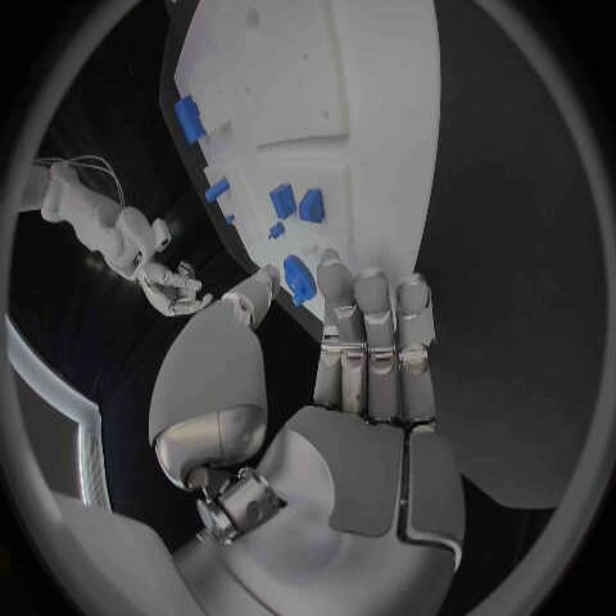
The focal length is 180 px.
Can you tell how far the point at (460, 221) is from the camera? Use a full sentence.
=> In camera coordinates, the point at (460, 221) has a depth of 75 millimetres.
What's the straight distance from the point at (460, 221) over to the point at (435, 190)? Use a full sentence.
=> The estimated distance from the point at (435, 190) to the point at (460, 221) is 20 millimetres.
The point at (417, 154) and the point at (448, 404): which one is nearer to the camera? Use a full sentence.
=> Of the point at (417, 154) and the point at (448, 404), the shallower in depth is the point at (417, 154).
